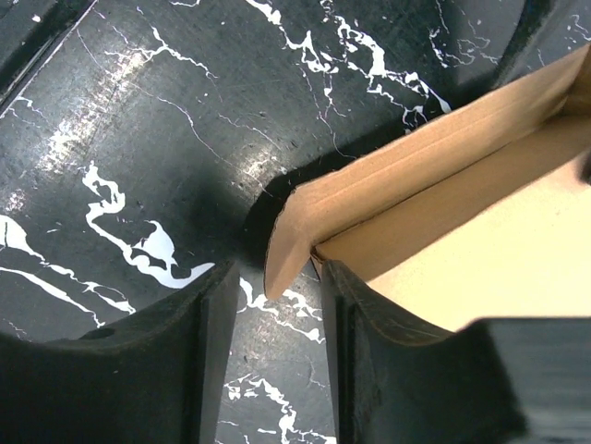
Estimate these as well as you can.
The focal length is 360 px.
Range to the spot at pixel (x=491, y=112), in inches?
7.2 inches or so.
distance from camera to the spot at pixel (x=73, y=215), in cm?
Estimated at 15.7 centimetres.
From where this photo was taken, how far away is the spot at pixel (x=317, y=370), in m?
Roughly 0.211 metres.
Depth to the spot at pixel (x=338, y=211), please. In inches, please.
The depth is 7.0 inches.
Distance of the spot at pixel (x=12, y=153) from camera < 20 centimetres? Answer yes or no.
Yes
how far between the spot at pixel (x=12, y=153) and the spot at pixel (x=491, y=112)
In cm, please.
About 22.0 centimetres, straight-line.
